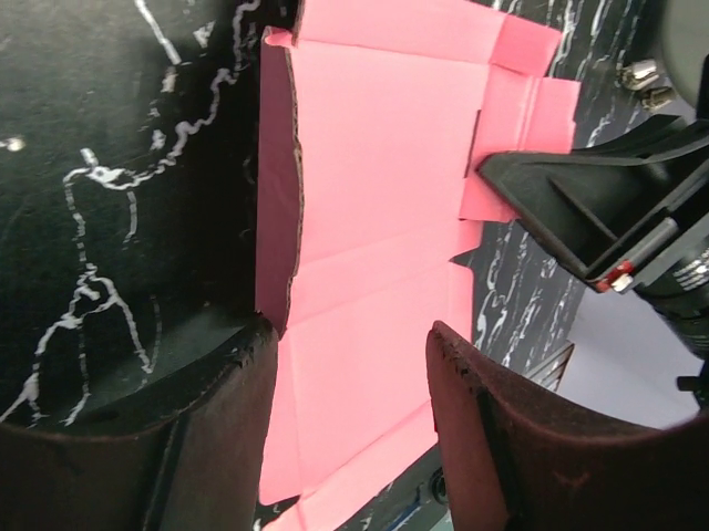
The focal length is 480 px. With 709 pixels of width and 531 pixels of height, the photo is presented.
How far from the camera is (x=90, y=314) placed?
4.90 inches

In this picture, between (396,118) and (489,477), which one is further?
(396,118)

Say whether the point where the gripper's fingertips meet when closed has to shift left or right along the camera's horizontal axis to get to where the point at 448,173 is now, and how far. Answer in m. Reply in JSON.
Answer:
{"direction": "right", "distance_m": 0.045}

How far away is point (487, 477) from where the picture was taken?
0.08 meters

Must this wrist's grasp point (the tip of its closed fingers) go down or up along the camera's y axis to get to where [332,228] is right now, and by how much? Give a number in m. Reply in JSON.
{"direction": "up", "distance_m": 0.033}

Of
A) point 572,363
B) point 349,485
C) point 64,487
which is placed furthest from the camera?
point 572,363

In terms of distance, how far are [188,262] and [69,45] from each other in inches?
2.48

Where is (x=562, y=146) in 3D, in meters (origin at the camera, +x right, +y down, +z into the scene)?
(0.114, -0.066, 0.263)

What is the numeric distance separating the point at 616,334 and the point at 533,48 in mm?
592

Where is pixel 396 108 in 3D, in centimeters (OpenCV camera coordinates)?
(1.6, -6.0, 18.3)

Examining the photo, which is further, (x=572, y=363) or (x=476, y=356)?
(x=572, y=363)

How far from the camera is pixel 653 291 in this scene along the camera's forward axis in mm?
276

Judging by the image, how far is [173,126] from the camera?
0.12m

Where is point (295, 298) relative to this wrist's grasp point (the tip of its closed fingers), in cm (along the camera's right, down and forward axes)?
(-2.0, -0.7, 2.6)

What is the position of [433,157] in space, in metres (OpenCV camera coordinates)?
(0.035, -0.048, 0.212)

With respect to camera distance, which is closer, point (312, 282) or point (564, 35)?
point (312, 282)

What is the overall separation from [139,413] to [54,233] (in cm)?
5.9

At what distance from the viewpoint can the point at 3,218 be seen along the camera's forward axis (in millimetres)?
102

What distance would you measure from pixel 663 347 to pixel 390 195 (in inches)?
25.06

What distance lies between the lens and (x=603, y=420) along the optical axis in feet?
0.24

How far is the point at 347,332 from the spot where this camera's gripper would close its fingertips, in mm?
52

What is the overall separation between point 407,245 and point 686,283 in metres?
0.17

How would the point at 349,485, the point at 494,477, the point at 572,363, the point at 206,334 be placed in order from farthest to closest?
the point at 572,363, the point at 349,485, the point at 206,334, the point at 494,477

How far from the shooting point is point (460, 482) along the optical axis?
0.320 feet

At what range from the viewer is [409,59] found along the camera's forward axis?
18.0 centimetres

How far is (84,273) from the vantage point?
120 mm

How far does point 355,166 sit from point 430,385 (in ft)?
0.28
